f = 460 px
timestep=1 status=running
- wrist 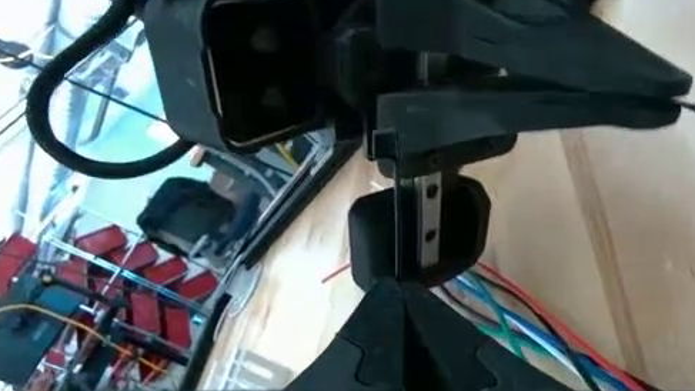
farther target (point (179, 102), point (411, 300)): point (179, 102)
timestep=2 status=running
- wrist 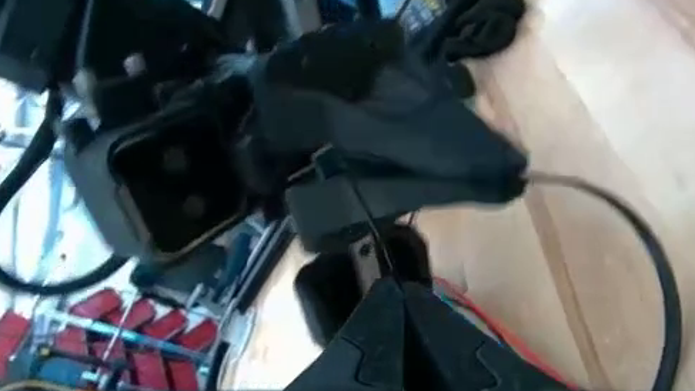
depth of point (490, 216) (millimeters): 214
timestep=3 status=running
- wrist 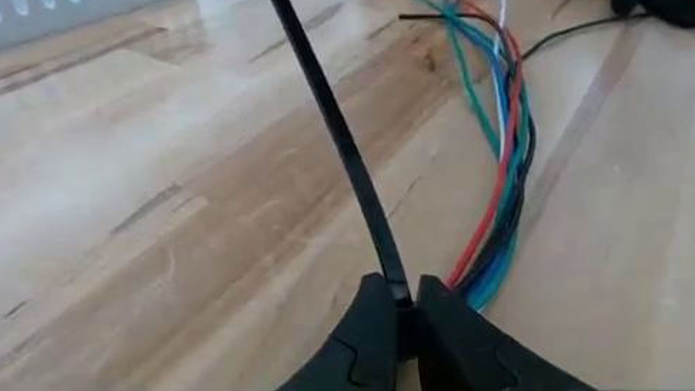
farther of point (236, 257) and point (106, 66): point (106, 66)
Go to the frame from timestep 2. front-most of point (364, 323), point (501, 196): point (364, 323)
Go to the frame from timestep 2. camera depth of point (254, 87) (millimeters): 143
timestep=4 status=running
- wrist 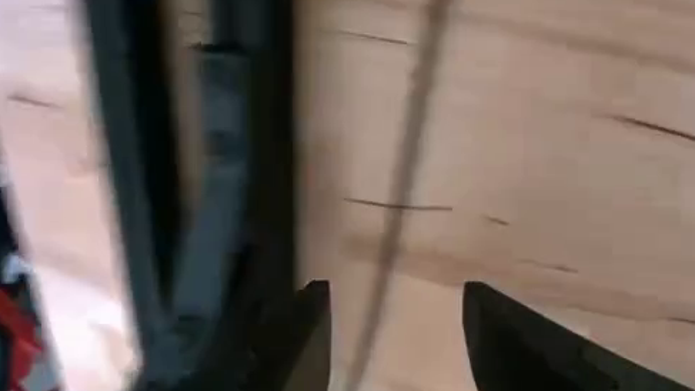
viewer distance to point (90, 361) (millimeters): 291
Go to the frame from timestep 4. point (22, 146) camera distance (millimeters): 248
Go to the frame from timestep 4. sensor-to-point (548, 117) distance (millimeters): 118
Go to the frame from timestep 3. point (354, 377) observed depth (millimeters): 60
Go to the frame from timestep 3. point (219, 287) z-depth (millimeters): 113
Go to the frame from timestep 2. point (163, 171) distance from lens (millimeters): 157
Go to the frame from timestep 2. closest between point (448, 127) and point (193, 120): point (448, 127)
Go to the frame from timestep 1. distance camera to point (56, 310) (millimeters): 2718
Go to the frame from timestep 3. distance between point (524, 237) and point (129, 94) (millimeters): 151
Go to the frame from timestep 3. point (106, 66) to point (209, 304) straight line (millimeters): 136
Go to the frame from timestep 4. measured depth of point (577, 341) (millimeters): 70
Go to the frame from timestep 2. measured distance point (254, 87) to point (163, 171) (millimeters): 44
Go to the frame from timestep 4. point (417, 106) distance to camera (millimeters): 135
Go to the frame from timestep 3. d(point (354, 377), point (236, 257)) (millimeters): 68
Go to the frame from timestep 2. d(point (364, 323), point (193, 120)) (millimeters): 109
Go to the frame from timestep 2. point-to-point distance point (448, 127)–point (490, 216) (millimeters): 114
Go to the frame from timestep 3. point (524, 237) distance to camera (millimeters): 123
